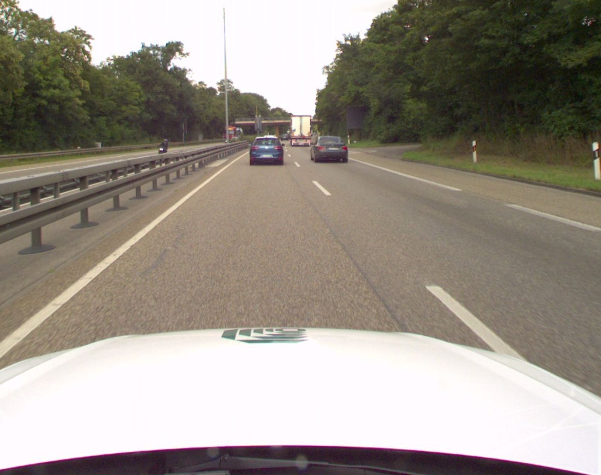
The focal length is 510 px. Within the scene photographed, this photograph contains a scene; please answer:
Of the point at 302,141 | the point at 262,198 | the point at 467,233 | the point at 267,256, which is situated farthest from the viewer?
the point at 302,141

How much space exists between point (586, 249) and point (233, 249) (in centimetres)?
465

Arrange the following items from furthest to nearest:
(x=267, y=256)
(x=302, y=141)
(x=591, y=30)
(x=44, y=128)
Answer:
(x=302, y=141) > (x=44, y=128) > (x=591, y=30) > (x=267, y=256)

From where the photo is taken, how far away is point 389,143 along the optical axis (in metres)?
51.1

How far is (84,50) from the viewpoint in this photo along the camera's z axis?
171 ft

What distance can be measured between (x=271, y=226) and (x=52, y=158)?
35.9m

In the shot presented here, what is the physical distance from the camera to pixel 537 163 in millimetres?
20095

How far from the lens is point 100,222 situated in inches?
367

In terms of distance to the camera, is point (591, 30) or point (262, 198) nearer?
point (262, 198)

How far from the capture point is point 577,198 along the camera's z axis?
12439 mm

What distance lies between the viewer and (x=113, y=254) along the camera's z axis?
6642mm

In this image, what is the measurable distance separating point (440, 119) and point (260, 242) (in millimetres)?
29954

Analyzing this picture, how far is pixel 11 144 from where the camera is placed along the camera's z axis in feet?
125

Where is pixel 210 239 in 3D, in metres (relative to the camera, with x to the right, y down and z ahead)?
(-1.37, 0.01, 7.70)

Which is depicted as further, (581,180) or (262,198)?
(581,180)

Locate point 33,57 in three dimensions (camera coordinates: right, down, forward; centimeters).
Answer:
(-2637, -1715, 4619)

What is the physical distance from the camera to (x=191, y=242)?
24.4 ft

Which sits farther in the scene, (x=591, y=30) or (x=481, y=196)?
(x=591, y=30)

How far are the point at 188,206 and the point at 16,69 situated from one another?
2954 centimetres

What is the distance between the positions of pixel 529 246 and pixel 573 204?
4.96m

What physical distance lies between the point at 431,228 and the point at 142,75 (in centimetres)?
7245

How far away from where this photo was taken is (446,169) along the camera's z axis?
22171 millimetres

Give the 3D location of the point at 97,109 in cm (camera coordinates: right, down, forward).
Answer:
(-2502, -1524, 5933)
